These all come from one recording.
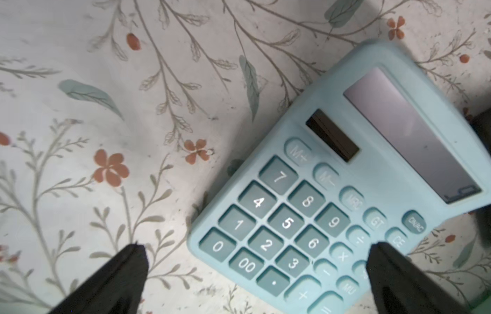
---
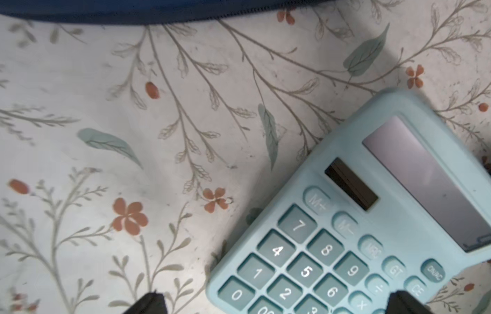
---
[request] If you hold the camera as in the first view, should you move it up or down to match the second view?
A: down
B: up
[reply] B
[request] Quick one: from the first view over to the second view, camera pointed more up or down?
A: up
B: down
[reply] A
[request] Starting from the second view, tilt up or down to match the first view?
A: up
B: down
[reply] B
